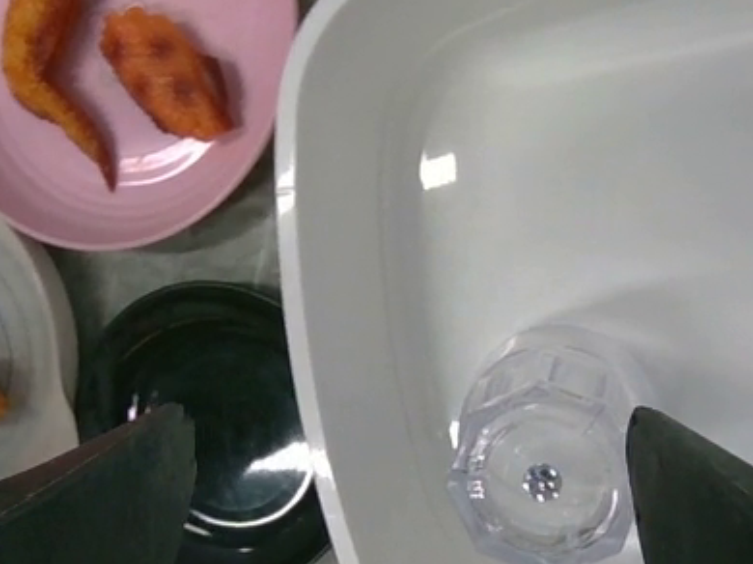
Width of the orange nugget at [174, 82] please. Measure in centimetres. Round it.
4 cm.
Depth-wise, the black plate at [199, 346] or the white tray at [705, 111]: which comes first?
The white tray.
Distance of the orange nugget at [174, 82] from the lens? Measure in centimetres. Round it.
34 cm.
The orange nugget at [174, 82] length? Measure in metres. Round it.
0.07 m.
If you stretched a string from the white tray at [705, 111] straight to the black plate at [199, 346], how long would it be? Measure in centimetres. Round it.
25 cm.
